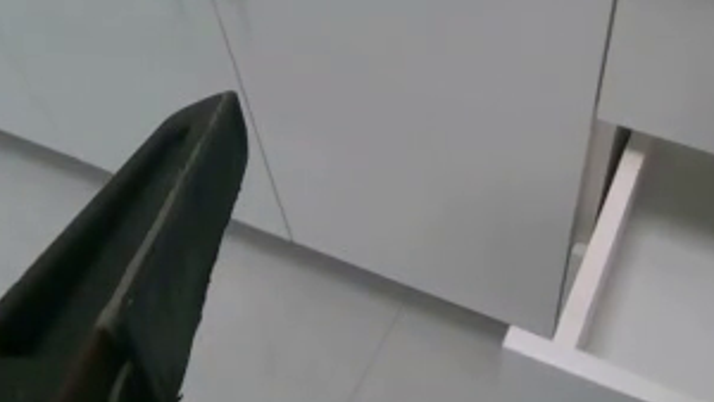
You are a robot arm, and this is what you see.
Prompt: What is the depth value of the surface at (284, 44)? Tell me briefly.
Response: It's about 0.793 m away.

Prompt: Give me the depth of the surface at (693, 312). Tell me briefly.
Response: About 0.741 m.

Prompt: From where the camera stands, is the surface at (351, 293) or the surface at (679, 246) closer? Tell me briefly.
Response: Pretty sure it's the surface at (679, 246).

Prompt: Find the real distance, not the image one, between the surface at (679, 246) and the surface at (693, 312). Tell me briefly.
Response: Straight line: 0.077 m.

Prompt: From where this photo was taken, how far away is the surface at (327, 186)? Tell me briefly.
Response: That's 0.980 m.

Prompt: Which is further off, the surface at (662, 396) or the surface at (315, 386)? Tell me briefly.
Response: My answer is the surface at (315, 386).

